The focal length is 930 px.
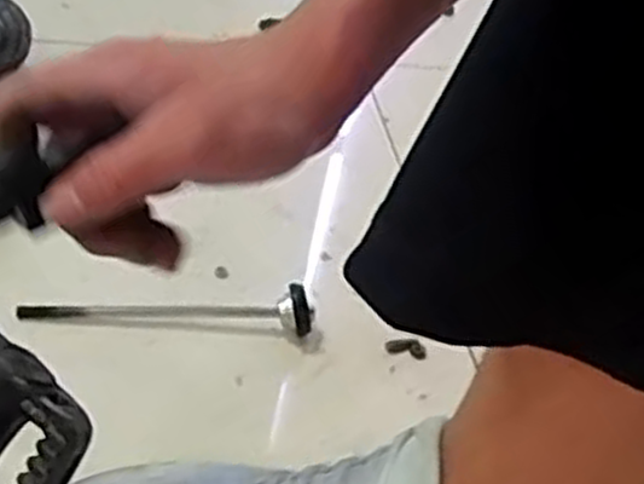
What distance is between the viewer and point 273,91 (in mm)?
318

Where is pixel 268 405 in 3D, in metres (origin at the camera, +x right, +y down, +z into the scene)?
(-0.032, 0.097, 0.544)

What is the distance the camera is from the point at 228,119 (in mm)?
308

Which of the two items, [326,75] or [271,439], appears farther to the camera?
[271,439]

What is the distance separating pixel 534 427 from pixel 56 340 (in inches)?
12.66

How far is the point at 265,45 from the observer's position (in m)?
0.338

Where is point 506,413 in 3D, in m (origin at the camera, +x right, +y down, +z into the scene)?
(0.062, 0.059, 0.326)

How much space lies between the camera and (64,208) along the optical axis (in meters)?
0.312

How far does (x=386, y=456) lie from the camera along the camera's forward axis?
394 mm

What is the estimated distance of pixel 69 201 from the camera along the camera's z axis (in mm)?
312

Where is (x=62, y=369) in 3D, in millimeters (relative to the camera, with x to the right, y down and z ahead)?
(-155, 76, 537)

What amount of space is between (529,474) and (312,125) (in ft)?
0.477

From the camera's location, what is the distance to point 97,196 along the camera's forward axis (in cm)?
31.3

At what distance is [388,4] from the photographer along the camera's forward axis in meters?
0.343

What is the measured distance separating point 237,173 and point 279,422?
24.5 centimetres

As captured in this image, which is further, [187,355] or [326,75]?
[187,355]

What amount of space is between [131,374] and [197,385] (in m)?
0.041

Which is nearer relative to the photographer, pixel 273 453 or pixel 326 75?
pixel 326 75

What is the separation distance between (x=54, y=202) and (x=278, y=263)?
34.1 centimetres

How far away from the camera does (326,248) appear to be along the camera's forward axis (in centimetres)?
66.2

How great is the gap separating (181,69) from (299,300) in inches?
11.14
